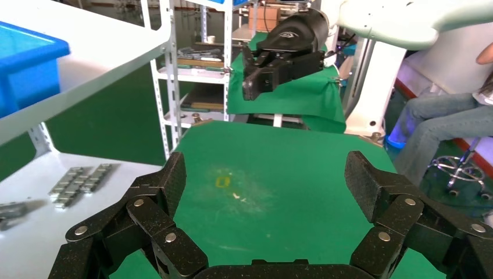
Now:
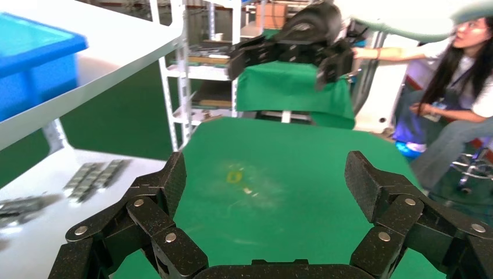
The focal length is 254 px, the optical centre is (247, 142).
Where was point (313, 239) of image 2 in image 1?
[301, 244]
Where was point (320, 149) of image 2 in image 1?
[309, 153]
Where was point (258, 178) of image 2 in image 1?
[248, 182]
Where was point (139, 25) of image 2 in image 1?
[126, 30]
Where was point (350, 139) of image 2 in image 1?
[341, 142]
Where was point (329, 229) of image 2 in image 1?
[318, 234]
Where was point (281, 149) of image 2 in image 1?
[270, 153]
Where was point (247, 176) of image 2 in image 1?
[236, 181]
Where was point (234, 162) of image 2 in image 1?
[224, 166]
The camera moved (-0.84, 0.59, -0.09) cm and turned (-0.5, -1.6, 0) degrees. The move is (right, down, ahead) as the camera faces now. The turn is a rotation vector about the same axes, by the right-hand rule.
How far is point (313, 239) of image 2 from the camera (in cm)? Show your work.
Same point in image 1: (301, 244)
Lens distortion: small
Without the rotation = (301, 244) rotated by (0.5, 1.6, 0) degrees = (308, 242)
Disparity in x = 308 - 313 = -5 px, too small to triangulate
Depth by eye: about 46.7 cm
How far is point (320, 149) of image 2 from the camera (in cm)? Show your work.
Same point in image 1: (309, 153)
Lens distortion: small
Without the rotation = (309, 153) rotated by (0.5, 1.6, 0) degrees = (317, 151)
Disparity in x = 317 - 320 = -3 px, too small to triangulate
Depth by eye: about 70.5 cm
